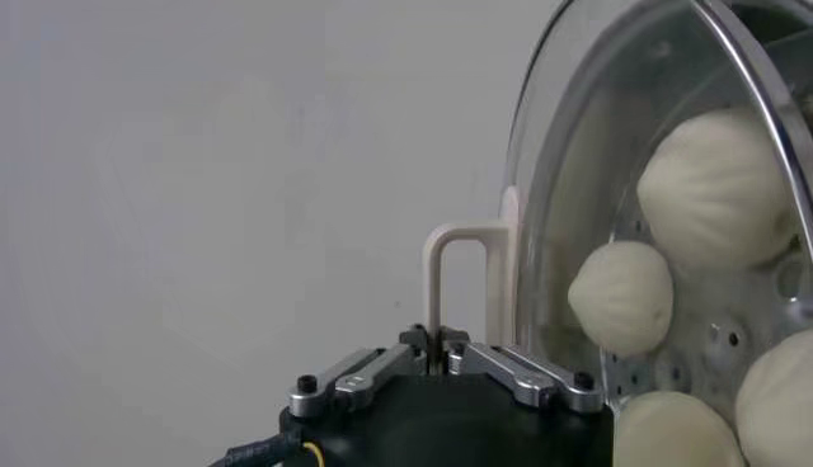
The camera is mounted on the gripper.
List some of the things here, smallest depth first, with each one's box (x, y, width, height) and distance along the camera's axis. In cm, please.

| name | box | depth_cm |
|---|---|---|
| white steamed bun | [736, 330, 77, 137] | 13.2 |
| white steamed bun | [638, 109, 156, 160] | 17.8 |
| white steamed bun | [614, 392, 129, 75] | 21.3 |
| white steamed bun | [568, 241, 105, 117] | 25.8 |

